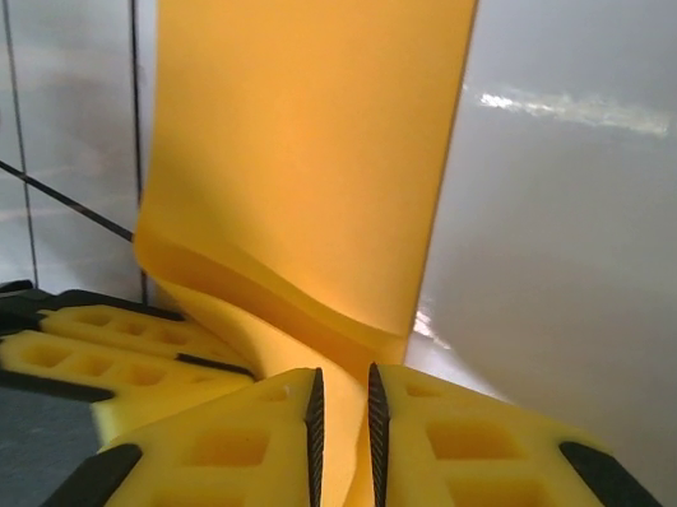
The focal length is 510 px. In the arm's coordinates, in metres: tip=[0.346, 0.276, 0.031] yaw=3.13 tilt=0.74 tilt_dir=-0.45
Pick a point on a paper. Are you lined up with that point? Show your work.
Paper: pixel (325, 87)
Where the gripper would land if it went straight down: (402, 355)
Error right in the picture ~ -0.019 m
Error up in the picture ~ 0.057 m
Picture right, in the arm's axes = (cos(yaw), sin(yaw)) = (cos(3.13), sin(3.13)) = (-1.000, 0.012)
Picture up, in the arm's axes = (-sin(yaw), cos(yaw)) = (-0.012, -1.000)
Move = error right * picture right + error up * picture up = -0.019 * (-1.000, 0.012) + 0.057 * (-0.012, -1.000) = (0.018, -0.057) m
Target = tip + move = (0.346, 0.276) + (0.018, -0.057) = (0.364, 0.219) m
Length of the move = sqrt(0.018**2 + (-0.057)**2) = 0.060 m
Lined up (within 0.02 m)? 0.060 >= 0.02, so no
